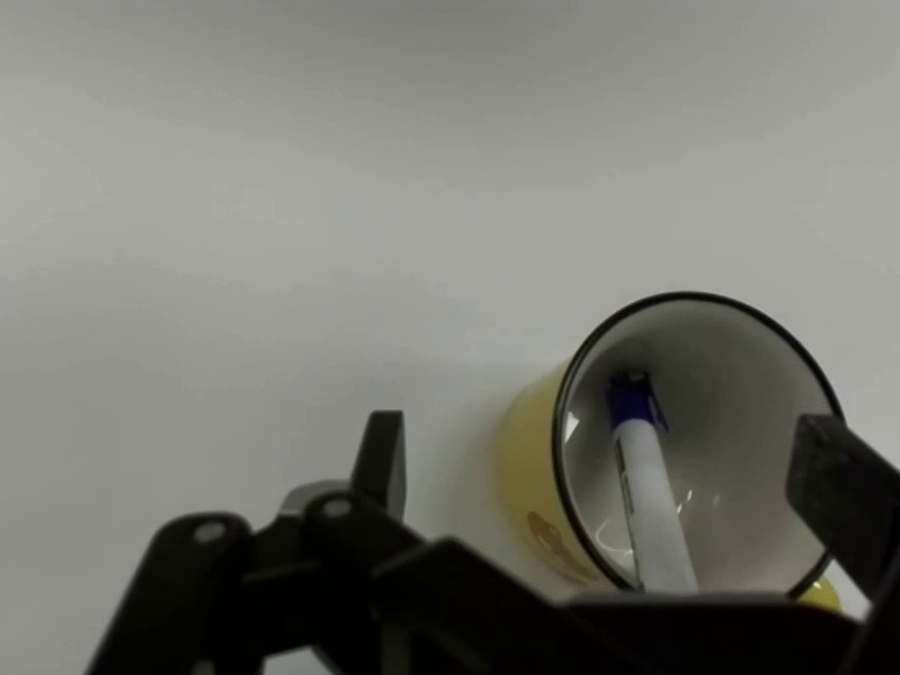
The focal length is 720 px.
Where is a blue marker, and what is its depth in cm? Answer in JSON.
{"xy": [652, 498], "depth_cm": 20.5}
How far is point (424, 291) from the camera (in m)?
0.286
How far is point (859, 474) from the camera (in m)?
0.132
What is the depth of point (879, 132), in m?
0.353
